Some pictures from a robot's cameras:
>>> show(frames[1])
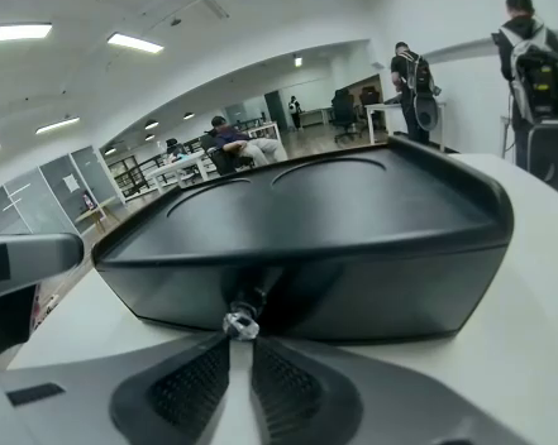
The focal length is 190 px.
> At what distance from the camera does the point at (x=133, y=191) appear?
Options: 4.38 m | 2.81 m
4.38 m
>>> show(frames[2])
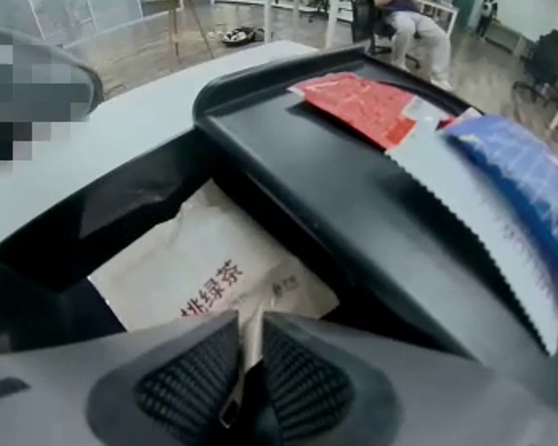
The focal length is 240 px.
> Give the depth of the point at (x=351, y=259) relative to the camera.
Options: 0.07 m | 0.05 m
0.07 m
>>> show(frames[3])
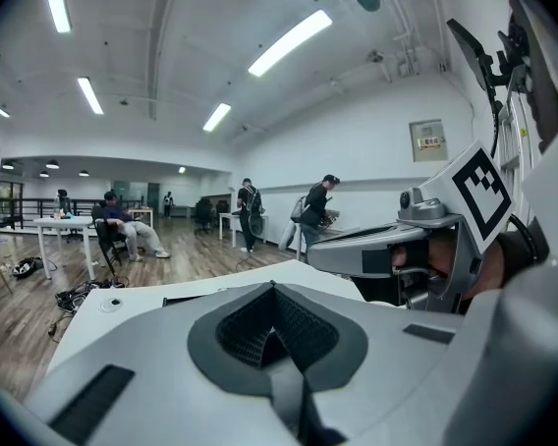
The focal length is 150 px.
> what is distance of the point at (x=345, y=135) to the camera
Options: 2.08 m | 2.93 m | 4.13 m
2.08 m
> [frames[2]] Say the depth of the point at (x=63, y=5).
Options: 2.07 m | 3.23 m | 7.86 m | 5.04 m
2.07 m
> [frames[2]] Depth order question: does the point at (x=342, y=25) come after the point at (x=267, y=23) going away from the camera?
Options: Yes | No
Yes
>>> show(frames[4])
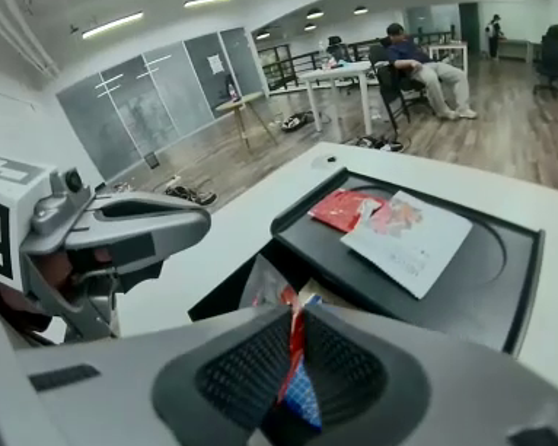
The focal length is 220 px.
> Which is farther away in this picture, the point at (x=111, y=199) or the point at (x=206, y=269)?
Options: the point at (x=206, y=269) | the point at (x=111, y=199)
the point at (x=206, y=269)
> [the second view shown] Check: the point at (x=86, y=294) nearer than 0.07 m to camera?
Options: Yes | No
No
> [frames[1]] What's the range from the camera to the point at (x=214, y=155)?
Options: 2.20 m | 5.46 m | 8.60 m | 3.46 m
2.20 m
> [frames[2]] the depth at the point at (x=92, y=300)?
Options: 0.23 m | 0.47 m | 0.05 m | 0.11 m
0.11 m
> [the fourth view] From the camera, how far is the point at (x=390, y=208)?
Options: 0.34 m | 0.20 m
0.20 m
